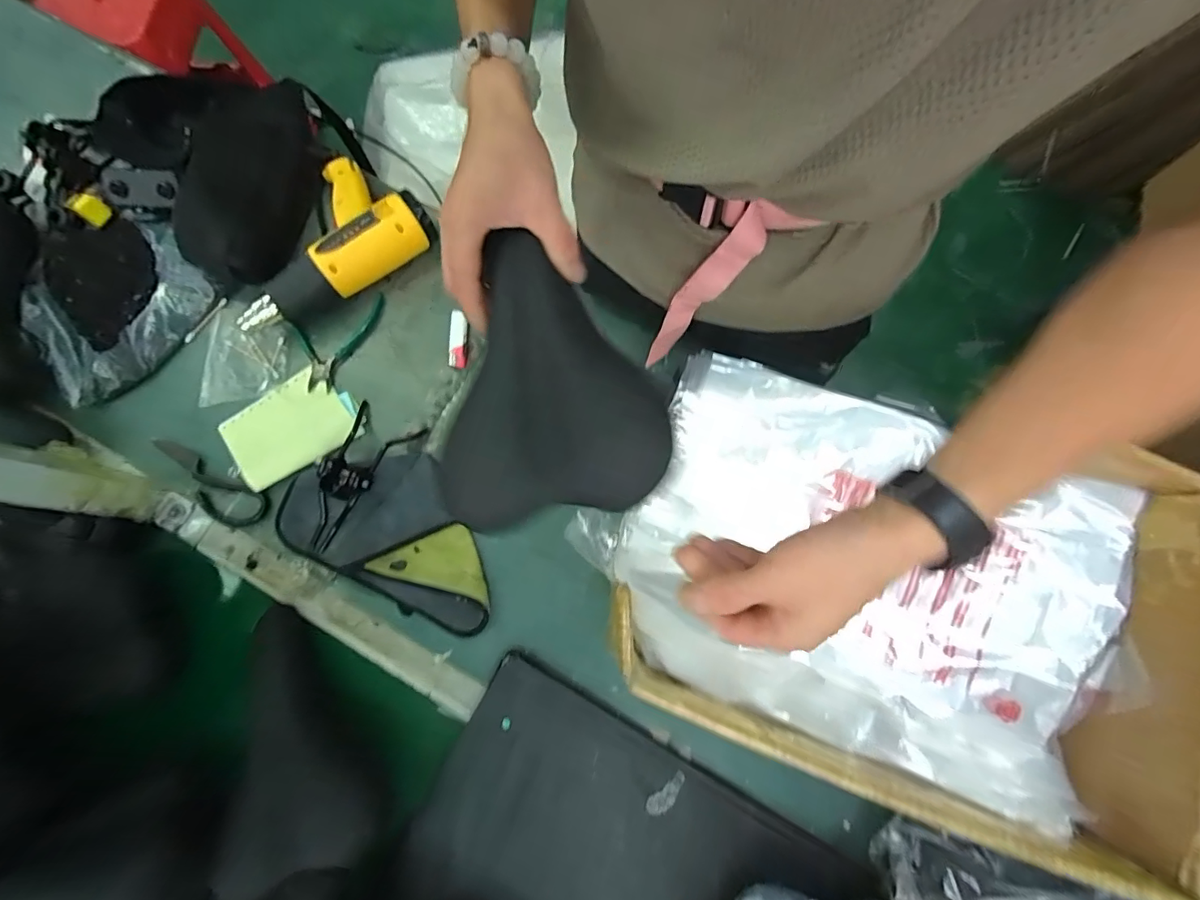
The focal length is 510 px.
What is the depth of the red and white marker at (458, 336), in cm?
65.6
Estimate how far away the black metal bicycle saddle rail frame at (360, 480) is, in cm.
59.3
